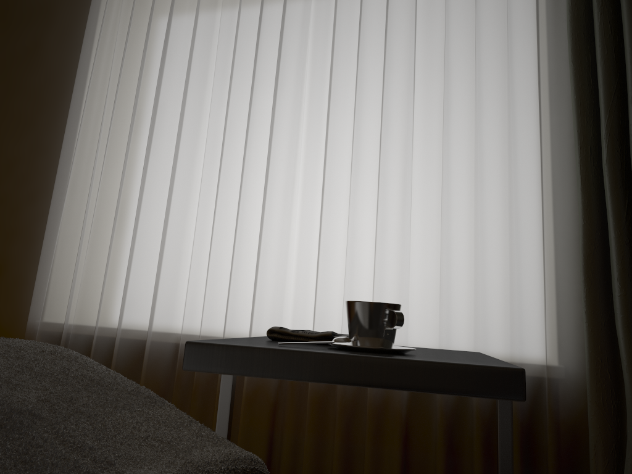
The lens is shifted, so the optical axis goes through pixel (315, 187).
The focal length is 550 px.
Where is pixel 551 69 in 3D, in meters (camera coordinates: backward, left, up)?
(-1.87, -0.81, 0.41)

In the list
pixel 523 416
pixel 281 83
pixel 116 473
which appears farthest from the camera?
pixel 281 83

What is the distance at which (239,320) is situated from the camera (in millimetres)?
2014

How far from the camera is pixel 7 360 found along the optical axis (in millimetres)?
584

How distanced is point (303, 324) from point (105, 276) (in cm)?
86

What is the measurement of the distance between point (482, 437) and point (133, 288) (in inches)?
54.5

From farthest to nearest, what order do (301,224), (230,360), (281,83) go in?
(281,83) > (301,224) > (230,360)

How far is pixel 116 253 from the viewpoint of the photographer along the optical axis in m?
2.24

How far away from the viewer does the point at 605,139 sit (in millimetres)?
1584

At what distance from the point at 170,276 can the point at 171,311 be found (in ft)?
0.43

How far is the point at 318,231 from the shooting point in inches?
79.7

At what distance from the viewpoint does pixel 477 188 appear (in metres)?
1.83

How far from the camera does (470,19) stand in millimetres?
2031

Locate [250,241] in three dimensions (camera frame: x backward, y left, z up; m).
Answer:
(-2.09, 0.25, -0.21)

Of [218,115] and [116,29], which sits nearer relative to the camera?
[218,115]

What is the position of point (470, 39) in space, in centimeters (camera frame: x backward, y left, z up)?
(-201, -57, 55)

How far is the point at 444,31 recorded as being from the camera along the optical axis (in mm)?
2038

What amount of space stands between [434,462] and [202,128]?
152 centimetres

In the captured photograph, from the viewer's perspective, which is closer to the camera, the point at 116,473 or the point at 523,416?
the point at 116,473

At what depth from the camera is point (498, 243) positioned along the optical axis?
5.93ft

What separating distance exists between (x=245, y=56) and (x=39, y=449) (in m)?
2.02

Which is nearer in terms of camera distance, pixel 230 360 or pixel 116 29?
pixel 230 360

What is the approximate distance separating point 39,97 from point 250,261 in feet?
4.96
